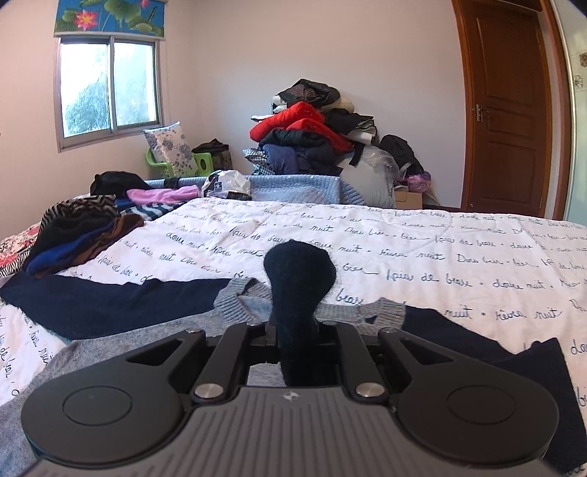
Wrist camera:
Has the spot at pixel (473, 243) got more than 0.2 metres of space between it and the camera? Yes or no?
yes

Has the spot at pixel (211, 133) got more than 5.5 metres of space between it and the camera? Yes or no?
no

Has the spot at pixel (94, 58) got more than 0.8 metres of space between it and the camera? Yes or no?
yes

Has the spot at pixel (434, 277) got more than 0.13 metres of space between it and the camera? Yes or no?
yes

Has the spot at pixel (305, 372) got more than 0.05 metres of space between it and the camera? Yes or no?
yes

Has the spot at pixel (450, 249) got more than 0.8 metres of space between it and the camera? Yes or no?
no

